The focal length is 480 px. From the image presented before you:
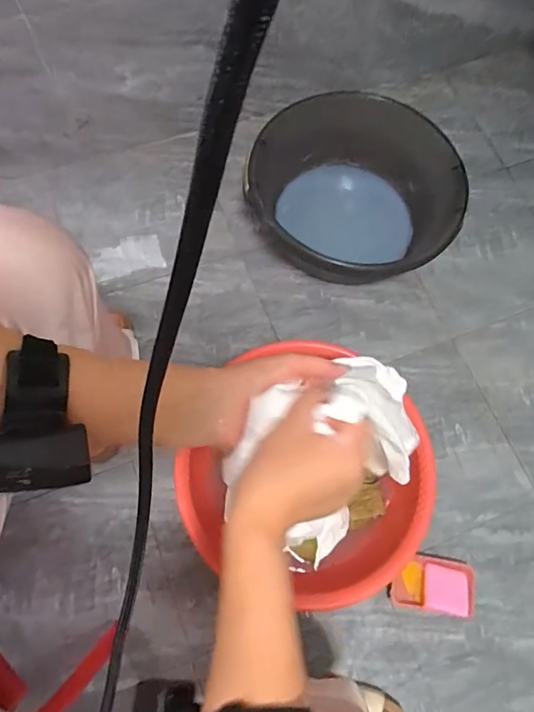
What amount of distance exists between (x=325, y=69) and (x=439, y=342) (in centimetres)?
72.8

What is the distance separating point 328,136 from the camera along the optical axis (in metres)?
1.002

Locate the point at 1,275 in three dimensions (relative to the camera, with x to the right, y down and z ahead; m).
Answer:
(-0.189, -0.057, 0.343)

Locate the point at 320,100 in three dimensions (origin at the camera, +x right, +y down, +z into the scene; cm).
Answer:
(10.9, -51.8, 96.8)

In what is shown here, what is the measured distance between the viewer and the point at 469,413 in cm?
88.3

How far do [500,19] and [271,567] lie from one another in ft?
4.635

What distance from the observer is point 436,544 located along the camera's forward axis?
0.803m

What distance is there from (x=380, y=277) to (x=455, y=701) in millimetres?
720

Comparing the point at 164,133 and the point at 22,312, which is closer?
the point at 22,312

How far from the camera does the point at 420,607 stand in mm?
750

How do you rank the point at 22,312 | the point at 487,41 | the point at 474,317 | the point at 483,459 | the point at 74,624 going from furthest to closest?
the point at 487,41
the point at 474,317
the point at 483,459
the point at 74,624
the point at 22,312

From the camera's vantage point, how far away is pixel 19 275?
0.350 metres

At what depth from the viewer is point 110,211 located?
1002 mm

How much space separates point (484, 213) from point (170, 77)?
0.721m

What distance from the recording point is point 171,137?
1.111 meters

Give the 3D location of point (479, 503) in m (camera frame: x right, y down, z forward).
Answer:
(0.364, 0.252, 0.823)

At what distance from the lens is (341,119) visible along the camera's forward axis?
982 millimetres

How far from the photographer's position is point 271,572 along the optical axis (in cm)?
30.3

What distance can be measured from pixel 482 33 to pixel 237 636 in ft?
4.766

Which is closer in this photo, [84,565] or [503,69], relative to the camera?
[84,565]

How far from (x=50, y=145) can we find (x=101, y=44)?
0.250m

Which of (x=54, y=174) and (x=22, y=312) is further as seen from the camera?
(x=54, y=174)

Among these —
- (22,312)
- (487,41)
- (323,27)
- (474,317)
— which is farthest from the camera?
(487,41)
